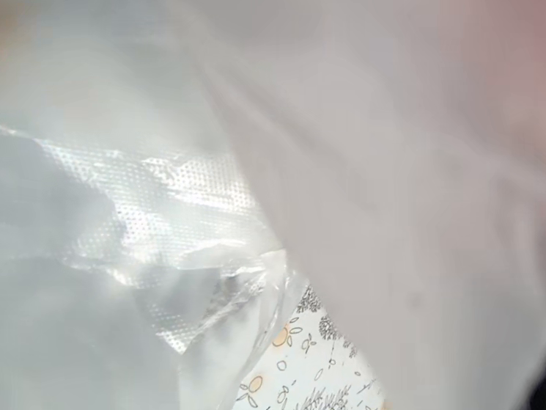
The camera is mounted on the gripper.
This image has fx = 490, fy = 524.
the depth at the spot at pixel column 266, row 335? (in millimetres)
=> 277 mm.
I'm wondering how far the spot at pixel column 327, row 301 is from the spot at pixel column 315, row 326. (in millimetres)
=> 36 mm.
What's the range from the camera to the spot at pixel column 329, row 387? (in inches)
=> 13.2 in.
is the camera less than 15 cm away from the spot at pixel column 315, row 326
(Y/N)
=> N.
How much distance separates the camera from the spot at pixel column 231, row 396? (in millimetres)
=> 273 mm.
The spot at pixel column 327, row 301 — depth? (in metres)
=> 0.277 m.
